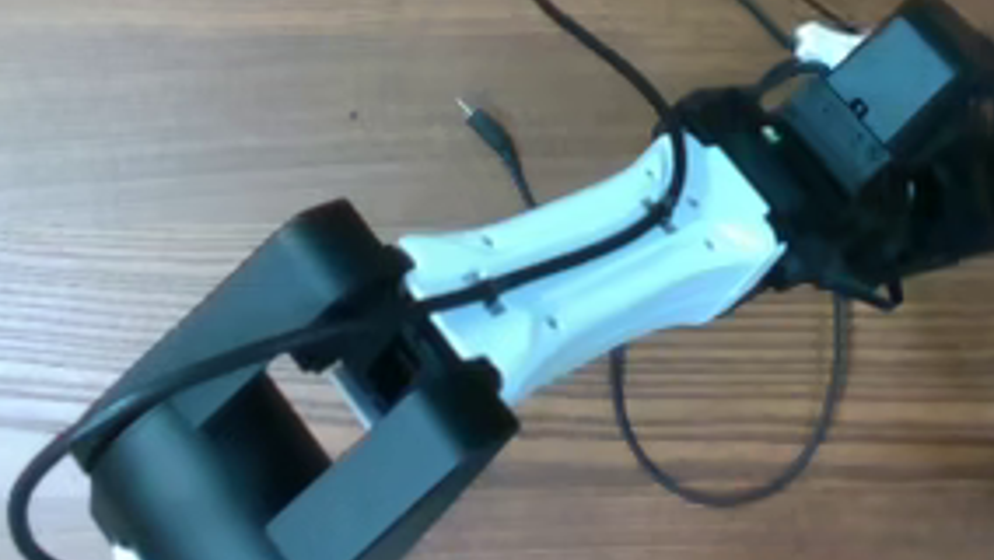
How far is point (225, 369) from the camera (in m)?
0.467
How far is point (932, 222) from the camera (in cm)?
76.1
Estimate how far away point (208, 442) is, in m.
0.475
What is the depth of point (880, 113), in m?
0.661
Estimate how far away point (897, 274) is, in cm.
78.3
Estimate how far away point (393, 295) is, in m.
0.476
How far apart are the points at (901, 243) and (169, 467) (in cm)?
38.9
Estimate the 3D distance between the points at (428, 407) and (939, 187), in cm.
38.0
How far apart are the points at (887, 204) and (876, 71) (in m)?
0.089
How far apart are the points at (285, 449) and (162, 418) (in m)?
0.038
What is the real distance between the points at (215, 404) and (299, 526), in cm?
4.4
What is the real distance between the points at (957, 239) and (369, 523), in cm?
39.1
